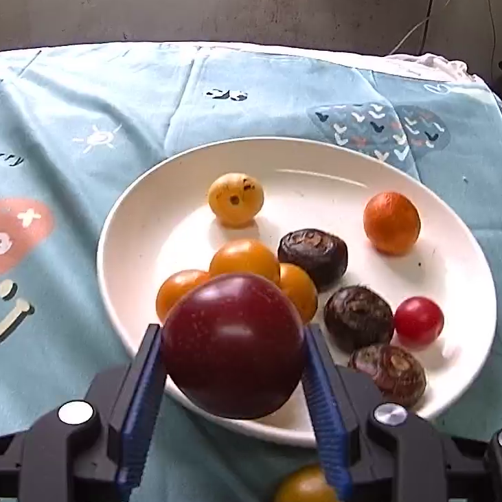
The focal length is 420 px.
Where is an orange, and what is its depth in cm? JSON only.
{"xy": [393, 222], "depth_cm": 27.8}
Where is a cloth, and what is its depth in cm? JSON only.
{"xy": [111, 101], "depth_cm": 42.6}
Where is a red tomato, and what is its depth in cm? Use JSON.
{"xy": [420, 318], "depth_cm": 22.3}
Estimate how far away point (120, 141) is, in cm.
37.6
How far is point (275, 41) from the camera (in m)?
1.07
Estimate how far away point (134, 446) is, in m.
0.07
